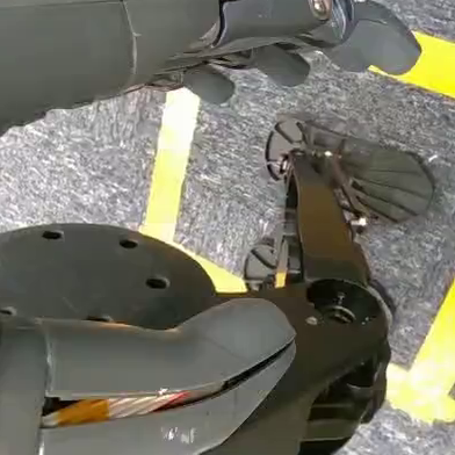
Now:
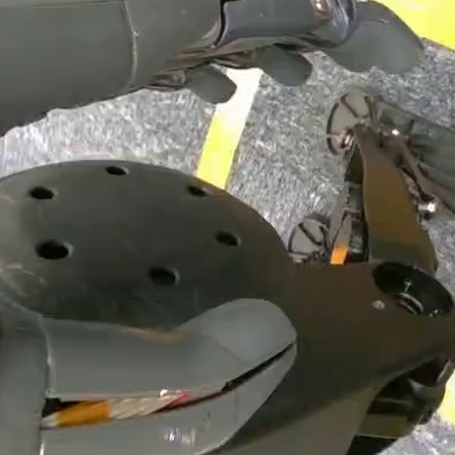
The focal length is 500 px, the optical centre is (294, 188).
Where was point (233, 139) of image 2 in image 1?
[179, 176]
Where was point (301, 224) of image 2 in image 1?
[253, 250]
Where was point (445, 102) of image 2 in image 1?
[371, 120]
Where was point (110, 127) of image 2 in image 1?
[55, 177]
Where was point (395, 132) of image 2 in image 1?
[328, 153]
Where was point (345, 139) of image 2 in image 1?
[282, 165]
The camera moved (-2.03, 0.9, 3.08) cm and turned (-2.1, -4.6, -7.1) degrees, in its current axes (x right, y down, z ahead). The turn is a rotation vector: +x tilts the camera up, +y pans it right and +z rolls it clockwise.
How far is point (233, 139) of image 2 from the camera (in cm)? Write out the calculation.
Match in image 1: (179, 176)
Lens distortion: small
Corrected for the turn = (179, 176) rotated by (2.1, 4.6, 7.1) degrees = (224, 147)
Parallax in x = 224 − 233 = -9 px, too small to triangulate
Depth ≈ 80.0 cm
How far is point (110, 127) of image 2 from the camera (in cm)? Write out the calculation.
Match in image 1: (55, 177)
Lens distortion: small
Corrected for the turn = (55, 177) rotated by (2.1, 4.6, 7.1) degrees = (106, 133)
Parallax in y = 133 − 127 = 6 px, too small to triangulate
Depth ≈ 91.3 cm
